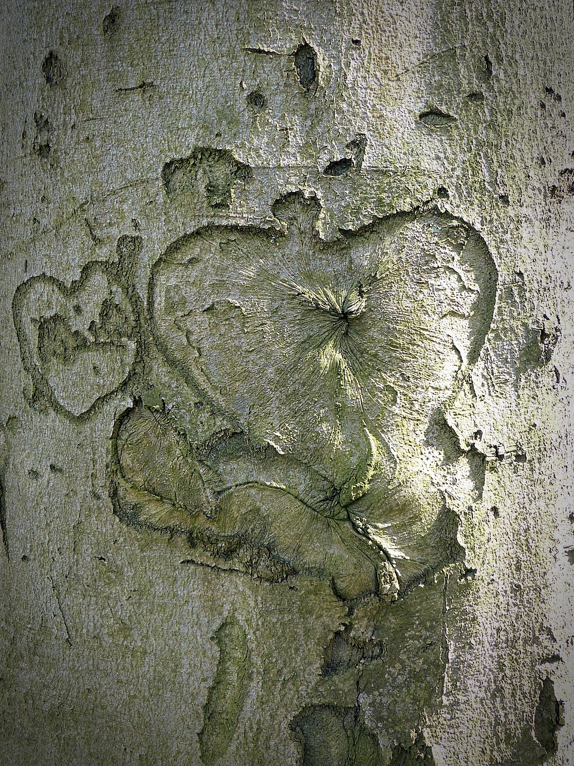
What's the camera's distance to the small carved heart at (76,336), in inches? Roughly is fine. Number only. 20
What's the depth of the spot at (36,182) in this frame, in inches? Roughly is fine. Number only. 20
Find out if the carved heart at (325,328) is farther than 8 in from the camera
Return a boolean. True
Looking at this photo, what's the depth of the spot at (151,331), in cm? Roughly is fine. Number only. 49
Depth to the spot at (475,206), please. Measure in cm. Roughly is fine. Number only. 49
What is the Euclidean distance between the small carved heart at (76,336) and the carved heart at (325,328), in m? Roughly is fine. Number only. 0.18
